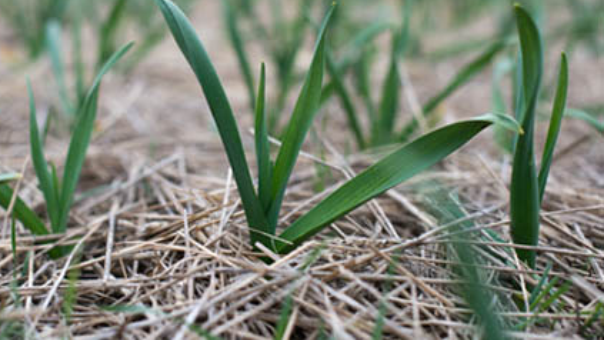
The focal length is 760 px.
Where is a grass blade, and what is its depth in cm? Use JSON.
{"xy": [524, 143], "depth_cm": 44.1}
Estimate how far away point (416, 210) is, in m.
0.573
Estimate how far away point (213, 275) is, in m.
0.473
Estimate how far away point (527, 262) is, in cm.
49.0
